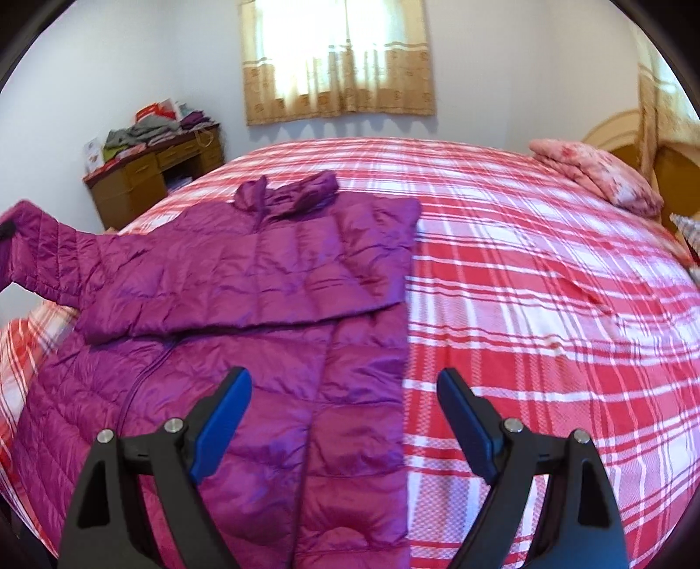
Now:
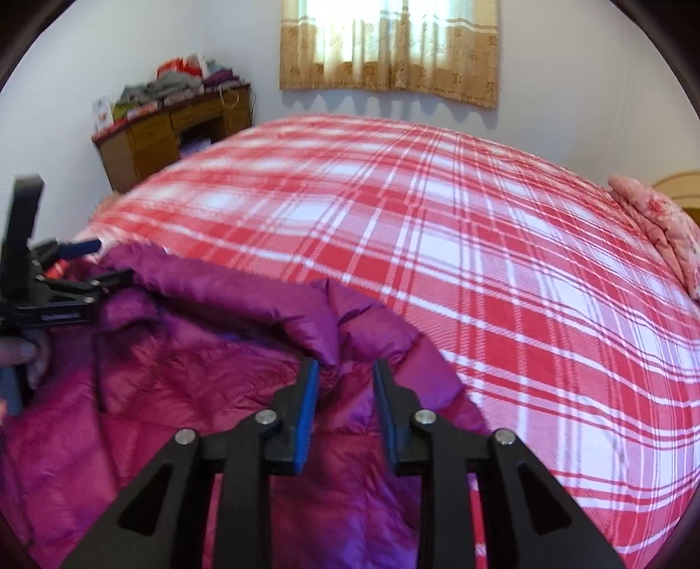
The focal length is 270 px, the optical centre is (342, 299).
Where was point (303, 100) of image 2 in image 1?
[268, 134]
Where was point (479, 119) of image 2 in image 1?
[422, 126]
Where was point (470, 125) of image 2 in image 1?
[414, 133]
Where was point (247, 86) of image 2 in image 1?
[217, 125]
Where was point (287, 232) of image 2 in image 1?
hidden
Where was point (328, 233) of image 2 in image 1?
hidden
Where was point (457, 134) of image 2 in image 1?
[400, 139]
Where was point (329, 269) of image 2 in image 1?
hidden
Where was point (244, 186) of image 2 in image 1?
hidden
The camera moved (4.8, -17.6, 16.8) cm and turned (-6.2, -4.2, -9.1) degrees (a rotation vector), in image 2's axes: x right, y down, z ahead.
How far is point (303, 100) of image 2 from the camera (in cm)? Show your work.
Match in image 1: (268, 134)
Lens distortion: too large to triangulate
Depth ≈ 159.6 cm
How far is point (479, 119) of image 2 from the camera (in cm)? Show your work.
Match in image 1: (422, 126)
Lens distortion: too large to triangulate
Depth ≈ 128.7 cm
